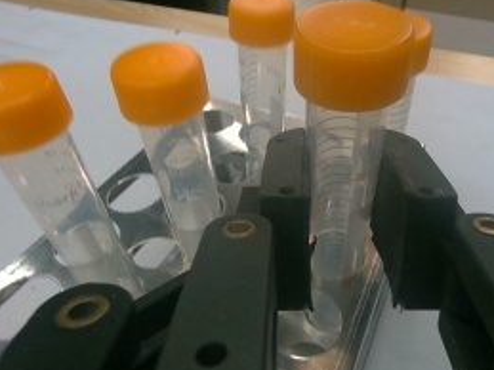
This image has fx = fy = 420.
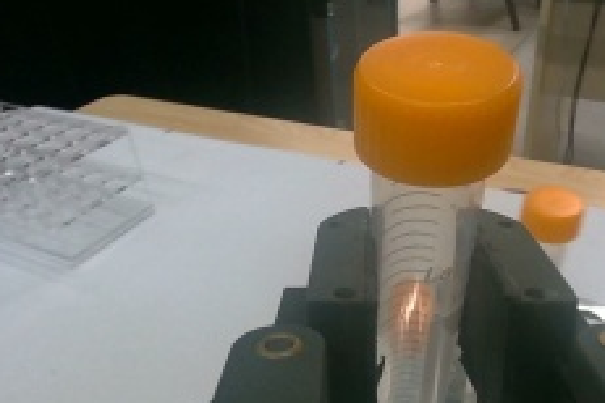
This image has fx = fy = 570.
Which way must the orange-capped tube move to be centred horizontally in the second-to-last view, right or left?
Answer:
right
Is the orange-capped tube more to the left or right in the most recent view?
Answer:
right
